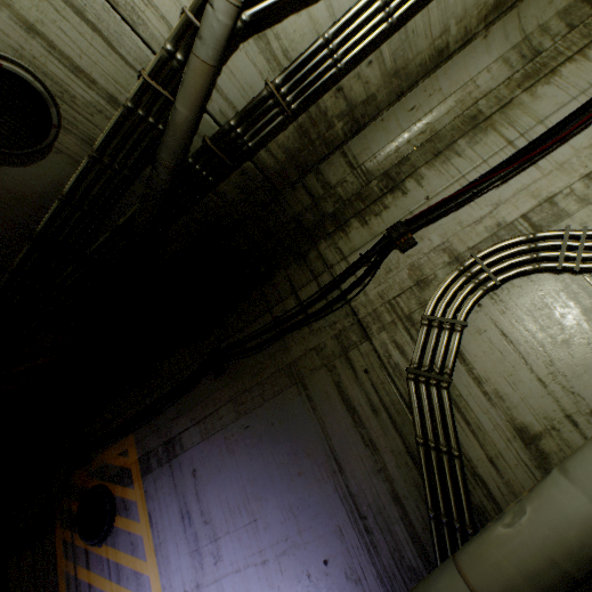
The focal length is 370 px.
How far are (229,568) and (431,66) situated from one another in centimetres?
636

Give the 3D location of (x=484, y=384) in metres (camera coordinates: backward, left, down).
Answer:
(-3.55, -1.84, 0.88)

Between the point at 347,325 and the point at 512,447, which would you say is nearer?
the point at 512,447

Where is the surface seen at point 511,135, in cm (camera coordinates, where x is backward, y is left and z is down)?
(-429, -242, -178)

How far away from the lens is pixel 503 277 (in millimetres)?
3731

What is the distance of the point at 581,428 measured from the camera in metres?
3.10

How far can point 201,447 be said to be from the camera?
4840 mm

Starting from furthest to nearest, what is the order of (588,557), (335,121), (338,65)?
(335,121) → (338,65) → (588,557)

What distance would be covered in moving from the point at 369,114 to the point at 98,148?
10.1 ft

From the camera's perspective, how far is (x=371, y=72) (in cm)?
424

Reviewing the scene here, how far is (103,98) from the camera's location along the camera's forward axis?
339 centimetres

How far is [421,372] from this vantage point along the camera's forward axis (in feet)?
12.3

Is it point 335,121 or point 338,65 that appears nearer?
point 338,65

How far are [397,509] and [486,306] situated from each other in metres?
2.24

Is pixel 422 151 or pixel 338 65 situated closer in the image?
pixel 338 65

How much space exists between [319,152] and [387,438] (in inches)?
139

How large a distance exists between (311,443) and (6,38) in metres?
4.52

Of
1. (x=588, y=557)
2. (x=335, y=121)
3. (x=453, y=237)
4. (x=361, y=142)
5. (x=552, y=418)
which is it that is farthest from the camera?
(x=361, y=142)

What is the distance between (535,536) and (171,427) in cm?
453

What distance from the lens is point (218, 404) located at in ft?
16.2

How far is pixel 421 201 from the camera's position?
4537 millimetres

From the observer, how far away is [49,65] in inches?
121

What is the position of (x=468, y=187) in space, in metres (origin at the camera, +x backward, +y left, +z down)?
(-4.21, -1.92, -1.19)
